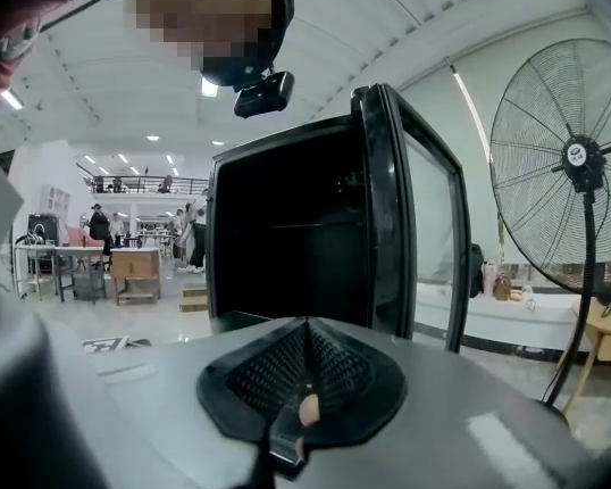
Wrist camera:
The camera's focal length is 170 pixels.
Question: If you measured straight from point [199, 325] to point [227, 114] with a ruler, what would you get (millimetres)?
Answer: Straight line: 2904 millimetres.

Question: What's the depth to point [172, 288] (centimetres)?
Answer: Looks like 220.5 centimetres.

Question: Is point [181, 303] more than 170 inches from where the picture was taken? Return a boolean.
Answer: False

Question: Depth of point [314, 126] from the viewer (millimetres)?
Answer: I'd estimate 240 millimetres.

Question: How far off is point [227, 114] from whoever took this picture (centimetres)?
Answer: It's 210.2 centimetres away.

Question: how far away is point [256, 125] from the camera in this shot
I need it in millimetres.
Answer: 2493 millimetres from the camera.

